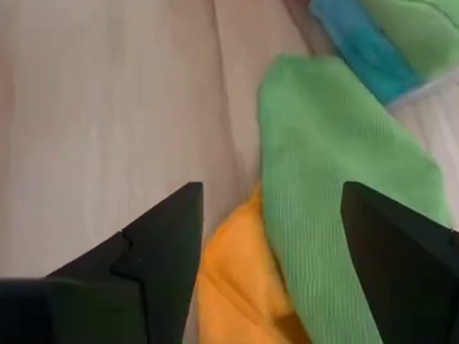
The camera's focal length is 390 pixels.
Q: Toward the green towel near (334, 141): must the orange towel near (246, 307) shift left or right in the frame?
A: right
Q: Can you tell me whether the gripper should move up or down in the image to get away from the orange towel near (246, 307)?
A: up
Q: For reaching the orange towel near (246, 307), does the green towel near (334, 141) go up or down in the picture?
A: down
